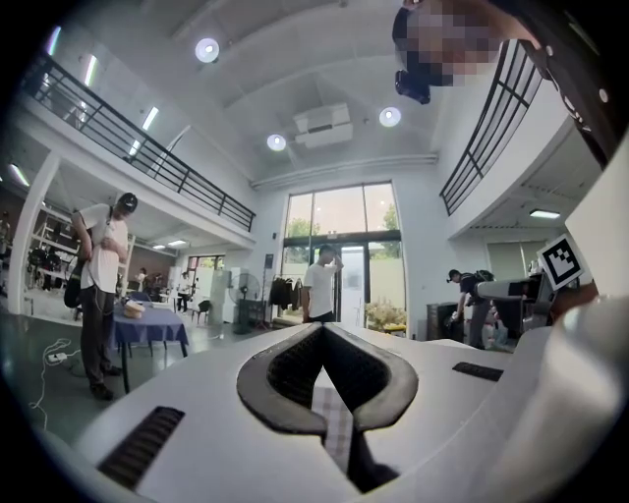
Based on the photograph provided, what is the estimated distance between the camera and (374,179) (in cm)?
408.5

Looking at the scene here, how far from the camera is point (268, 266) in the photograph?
4167mm

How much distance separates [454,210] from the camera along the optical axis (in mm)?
2801

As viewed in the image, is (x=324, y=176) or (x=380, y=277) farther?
(x=324, y=176)

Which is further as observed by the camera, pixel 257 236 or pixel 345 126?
pixel 257 236

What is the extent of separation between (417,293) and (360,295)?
1.36 m

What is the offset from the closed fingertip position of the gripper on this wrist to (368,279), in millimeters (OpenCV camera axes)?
(1261, 702, 3510)

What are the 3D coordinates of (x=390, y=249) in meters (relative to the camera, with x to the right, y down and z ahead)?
(1.905, -0.018, 3.672)

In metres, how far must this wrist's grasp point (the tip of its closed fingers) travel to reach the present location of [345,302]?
3.83

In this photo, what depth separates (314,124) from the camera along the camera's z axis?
2942mm

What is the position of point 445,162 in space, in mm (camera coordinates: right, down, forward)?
(3336, -2283, 2832)

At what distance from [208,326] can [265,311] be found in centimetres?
157.4

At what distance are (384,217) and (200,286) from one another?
6769 mm

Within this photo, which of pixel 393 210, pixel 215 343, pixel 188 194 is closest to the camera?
pixel 215 343

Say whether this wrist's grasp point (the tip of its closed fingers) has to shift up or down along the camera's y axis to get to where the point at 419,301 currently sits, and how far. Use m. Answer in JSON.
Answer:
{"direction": "down", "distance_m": 1.113}

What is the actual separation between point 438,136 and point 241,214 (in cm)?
611.2

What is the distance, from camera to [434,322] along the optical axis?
7.054 feet

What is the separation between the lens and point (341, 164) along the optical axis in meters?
3.93

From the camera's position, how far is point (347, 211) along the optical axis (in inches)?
168.82

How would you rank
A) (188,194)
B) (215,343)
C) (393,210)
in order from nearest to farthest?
1. (215,343)
2. (188,194)
3. (393,210)

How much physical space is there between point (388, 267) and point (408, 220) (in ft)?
4.33

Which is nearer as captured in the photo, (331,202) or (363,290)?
(363,290)

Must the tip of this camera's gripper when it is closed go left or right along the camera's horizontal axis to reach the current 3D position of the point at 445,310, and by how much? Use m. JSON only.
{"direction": "right", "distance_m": 2.277}

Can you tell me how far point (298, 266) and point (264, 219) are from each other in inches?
76.44

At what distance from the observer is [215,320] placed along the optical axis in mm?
3737

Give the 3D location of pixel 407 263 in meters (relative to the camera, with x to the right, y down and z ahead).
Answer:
(2.112, 0.333, 3.202)

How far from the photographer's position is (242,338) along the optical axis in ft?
8.65
